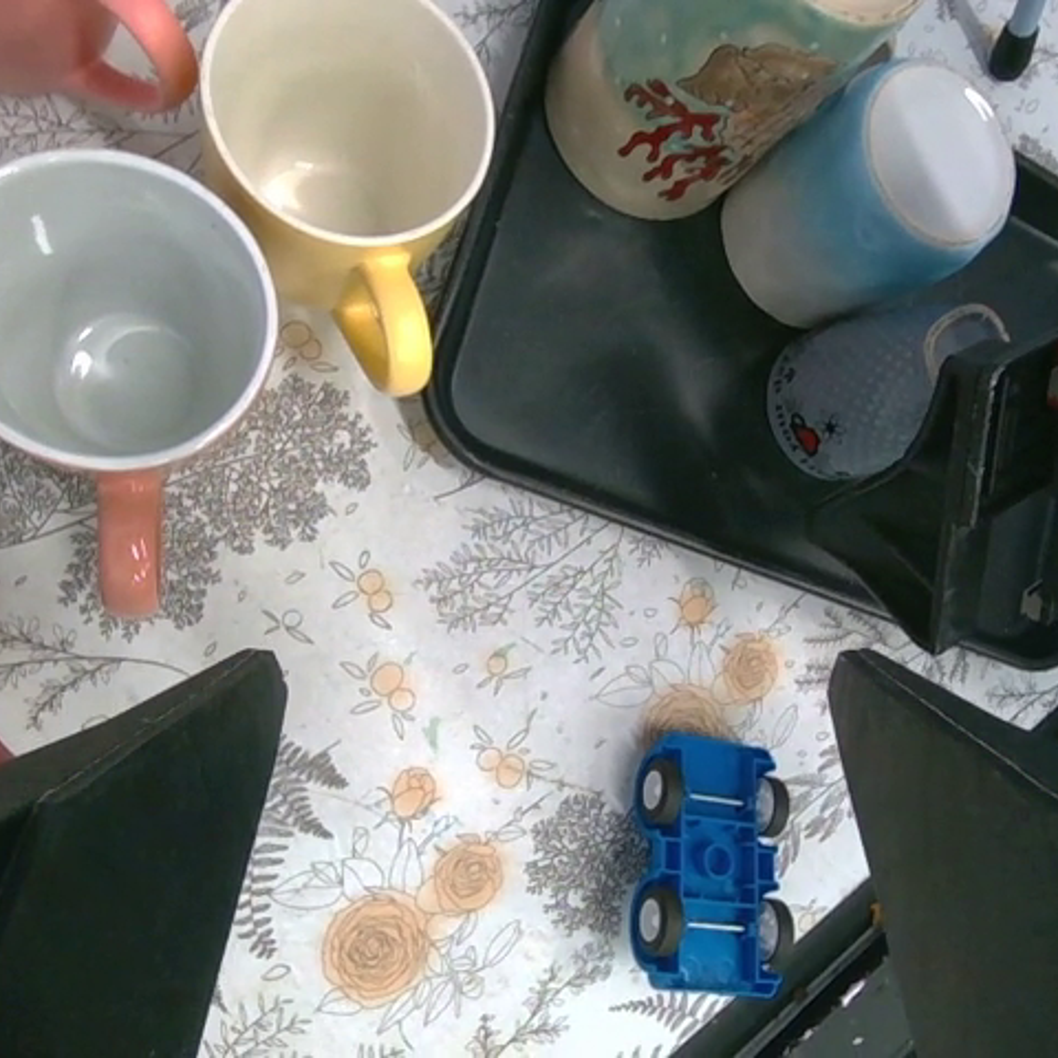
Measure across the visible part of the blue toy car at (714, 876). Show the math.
Real size ≈ 9.4 cm
Edges: (710, 991), (719, 742)
Size in the image = √((719 − 710)² + (991 − 742)²) = 249 px
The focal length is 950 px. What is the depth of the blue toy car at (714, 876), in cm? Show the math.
Depth = focal length × real size / size in the image = 950 × 9.4 / 249 = 35.9 cm
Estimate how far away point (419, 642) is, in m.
0.362
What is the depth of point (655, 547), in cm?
40.1
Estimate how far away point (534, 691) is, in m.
0.377
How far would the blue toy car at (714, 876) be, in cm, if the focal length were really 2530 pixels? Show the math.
Depth = focal length × real size / size in the image = 2530 × 9.4 / 249 = 95.5 cm
